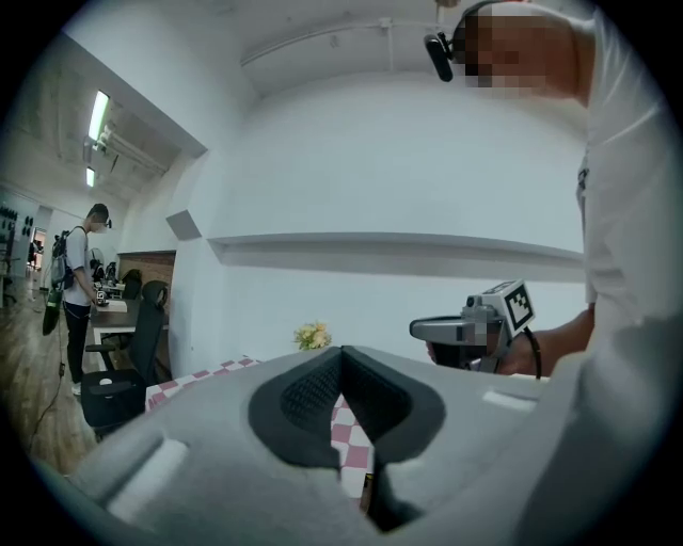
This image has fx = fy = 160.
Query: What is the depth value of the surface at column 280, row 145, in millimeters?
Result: Its depth is about 864 millimeters.
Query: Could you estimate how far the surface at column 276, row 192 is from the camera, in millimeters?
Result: Its depth is about 792 millimeters.
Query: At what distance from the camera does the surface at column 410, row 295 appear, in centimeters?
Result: The depth is 72.8 centimeters.
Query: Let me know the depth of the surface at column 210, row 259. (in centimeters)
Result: 93.4 centimeters.
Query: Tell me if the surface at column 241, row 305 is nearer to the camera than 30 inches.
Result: no
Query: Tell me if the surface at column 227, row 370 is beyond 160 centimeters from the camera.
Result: no
